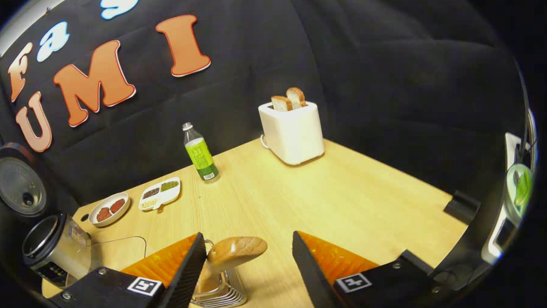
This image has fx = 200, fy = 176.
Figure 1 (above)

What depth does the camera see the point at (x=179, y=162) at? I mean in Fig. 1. 0.748 metres
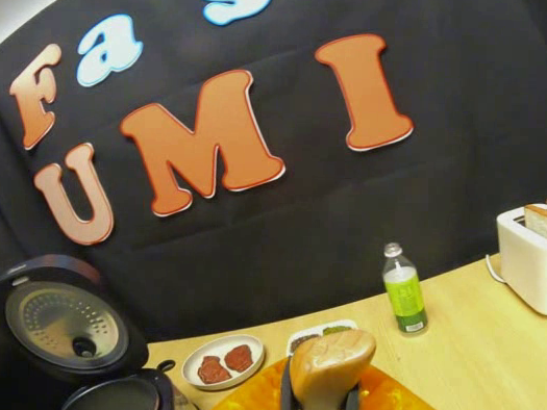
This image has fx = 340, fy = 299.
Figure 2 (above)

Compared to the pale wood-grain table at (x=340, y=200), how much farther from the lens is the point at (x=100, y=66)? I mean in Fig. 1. 0.095 metres
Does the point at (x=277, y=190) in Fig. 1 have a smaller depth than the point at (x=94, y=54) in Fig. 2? Yep
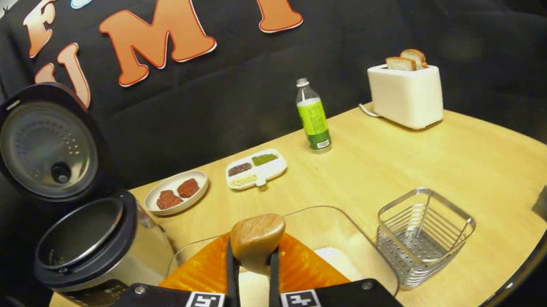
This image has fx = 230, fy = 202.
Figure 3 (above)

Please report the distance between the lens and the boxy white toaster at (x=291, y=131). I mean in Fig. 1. 0.457 metres
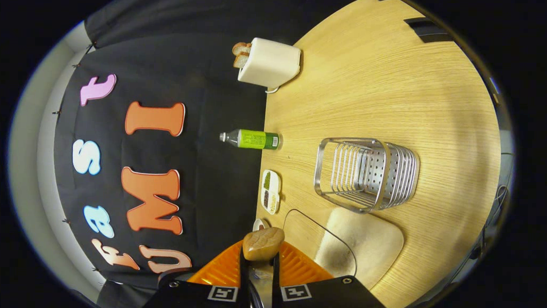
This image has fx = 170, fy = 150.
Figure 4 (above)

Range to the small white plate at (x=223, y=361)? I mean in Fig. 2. 0.690 metres
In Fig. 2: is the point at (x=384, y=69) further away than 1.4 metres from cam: Nope
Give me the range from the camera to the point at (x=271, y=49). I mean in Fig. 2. 0.708 metres
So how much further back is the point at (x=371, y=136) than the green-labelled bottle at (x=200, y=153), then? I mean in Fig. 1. 0.273 metres
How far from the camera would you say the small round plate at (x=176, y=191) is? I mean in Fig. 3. 0.600 metres
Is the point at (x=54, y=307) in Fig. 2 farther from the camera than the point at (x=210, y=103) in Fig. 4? Nope
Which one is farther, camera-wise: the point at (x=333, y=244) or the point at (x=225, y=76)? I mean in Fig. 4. The point at (x=225, y=76)
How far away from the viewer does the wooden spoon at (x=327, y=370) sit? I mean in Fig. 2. 0.100 metres
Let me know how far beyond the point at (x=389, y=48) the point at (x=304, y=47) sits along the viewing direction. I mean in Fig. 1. 0.266 metres
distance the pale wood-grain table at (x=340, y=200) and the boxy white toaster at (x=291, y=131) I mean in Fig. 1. 0.215 metres
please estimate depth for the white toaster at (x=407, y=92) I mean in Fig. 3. 0.430 metres
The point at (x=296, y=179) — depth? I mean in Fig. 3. 0.493 metres
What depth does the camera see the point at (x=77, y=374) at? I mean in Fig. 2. 0.434 metres
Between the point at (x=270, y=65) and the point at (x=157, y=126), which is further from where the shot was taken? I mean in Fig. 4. The point at (x=157, y=126)
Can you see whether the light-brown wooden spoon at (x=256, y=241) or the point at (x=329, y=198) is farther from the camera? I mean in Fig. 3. The point at (x=329, y=198)
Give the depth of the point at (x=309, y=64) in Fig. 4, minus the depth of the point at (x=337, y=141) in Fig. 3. -0.183 metres
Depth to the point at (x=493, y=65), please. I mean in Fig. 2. 0.630 metres
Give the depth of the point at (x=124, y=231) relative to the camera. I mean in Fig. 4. 0.546 metres
